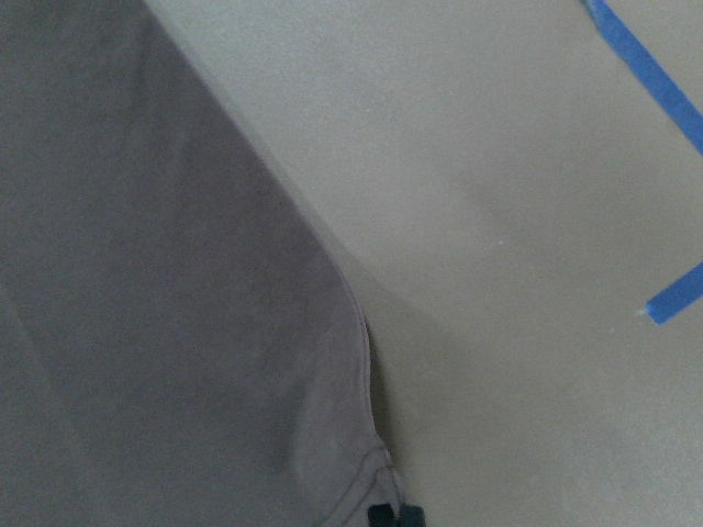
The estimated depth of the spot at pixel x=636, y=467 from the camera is 7.6 inches.
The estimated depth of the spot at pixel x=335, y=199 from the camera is 8.4 inches.
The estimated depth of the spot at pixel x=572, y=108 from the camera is 8.2 inches.
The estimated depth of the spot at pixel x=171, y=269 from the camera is 8.6 inches.
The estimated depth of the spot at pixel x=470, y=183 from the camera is 8.3 inches.
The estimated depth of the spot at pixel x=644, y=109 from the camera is 8.1 inches.
